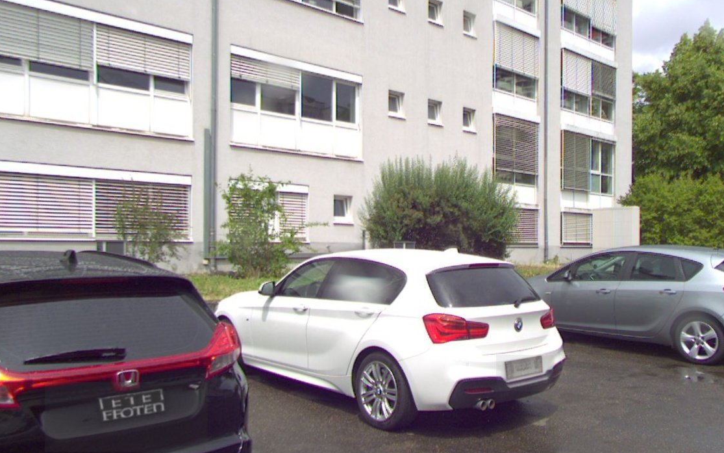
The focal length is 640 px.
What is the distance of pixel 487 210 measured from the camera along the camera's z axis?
44.6ft

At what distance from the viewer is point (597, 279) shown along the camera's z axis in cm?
950

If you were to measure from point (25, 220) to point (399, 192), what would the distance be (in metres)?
7.35

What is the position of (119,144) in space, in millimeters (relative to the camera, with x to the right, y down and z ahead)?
(-5038, -1631, 13485)

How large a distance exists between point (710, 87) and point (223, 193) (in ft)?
96.9

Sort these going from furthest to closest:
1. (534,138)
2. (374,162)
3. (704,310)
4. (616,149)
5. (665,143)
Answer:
(665,143) > (616,149) > (534,138) > (374,162) > (704,310)

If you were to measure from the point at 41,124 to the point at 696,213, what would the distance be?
1986 cm

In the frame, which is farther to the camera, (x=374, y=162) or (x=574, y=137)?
(x=574, y=137)

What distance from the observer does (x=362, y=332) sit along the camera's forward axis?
549cm

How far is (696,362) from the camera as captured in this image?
8179 mm

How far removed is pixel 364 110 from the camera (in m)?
18.1

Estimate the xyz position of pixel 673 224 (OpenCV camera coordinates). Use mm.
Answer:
(10522, -52, 21701)

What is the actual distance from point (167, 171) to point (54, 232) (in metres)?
2.60

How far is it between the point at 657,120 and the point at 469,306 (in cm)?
3407

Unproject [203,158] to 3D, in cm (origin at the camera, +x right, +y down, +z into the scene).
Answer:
(-361, -148, 1475)

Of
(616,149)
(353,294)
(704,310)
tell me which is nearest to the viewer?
(353,294)

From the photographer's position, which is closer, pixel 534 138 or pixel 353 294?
pixel 353 294

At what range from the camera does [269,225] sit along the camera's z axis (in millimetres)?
16072

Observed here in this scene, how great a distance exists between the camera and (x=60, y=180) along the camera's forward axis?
41.8 feet

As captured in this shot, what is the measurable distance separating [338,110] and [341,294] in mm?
14450

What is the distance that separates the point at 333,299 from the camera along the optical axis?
5.88 m

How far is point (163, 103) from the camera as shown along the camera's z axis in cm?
1431

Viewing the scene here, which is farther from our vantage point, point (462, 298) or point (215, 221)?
point (215, 221)
